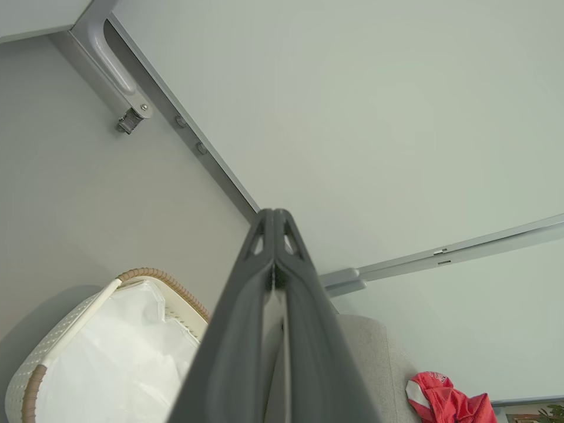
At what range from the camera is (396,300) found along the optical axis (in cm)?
104.6

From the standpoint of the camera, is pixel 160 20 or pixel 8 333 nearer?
pixel 8 333

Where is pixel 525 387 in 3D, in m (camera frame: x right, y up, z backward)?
(1.111, -0.801, -1.250)

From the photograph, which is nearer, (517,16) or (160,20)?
(517,16)

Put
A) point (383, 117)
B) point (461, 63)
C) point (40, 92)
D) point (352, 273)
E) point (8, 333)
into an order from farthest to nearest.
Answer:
point (352, 273), point (383, 117), point (461, 63), point (40, 92), point (8, 333)

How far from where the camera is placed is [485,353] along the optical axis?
114.4cm

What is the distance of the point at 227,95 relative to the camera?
709mm

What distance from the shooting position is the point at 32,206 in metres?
0.438

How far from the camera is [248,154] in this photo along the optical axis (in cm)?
79.3

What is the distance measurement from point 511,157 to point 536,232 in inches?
10.09

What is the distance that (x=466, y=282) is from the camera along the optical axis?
0.942m

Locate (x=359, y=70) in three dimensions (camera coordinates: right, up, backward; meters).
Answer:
(0.170, 0.307, -0.636)

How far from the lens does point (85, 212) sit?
51.3 cm

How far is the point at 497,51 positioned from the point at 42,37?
36.63 inches

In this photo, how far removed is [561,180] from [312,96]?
631mm

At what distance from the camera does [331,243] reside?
0.936 meters

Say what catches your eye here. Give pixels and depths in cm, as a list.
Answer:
- seat (370,359): 63.1 cm

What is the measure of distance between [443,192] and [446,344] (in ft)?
2.440
